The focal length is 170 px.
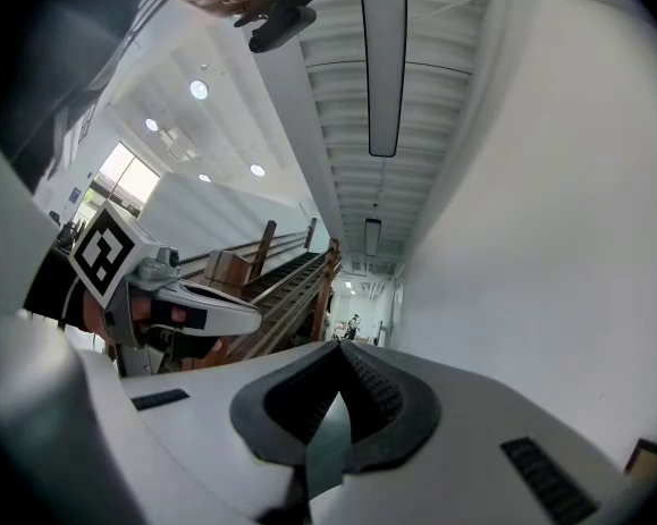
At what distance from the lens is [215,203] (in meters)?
2.37

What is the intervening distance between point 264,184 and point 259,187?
0.20m

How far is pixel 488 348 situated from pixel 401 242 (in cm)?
276.7

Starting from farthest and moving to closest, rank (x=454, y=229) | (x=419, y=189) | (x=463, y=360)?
(x=419, y=189), (x=454, y=229), (x=463, y=360)

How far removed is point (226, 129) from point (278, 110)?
1501mm

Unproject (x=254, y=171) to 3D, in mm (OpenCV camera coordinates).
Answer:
(-1289, -1551, 2643)

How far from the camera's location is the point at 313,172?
5.328 feet

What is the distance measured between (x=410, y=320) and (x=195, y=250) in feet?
10.30

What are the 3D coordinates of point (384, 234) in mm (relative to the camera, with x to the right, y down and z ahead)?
(988, -507, 2928)

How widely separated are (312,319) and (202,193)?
258.1cm

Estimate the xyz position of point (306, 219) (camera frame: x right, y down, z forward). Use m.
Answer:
(-0.704, -1.389, 5.420)

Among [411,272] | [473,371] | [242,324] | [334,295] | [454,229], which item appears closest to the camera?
[242,324]

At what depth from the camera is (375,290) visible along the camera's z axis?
13.165 ft

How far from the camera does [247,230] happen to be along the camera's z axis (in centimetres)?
322.1

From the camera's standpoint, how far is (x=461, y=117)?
78.8 cm

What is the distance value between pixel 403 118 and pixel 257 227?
3.20 m

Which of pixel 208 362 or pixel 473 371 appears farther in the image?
pixel 208 362

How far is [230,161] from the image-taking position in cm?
244.8

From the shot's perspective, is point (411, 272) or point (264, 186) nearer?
point (411, 272)

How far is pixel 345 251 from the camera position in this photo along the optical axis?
366.5 centimetres

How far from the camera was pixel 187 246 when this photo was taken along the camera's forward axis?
2.10 meters

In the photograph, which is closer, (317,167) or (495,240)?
(495,240)

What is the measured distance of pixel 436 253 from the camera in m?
1.35
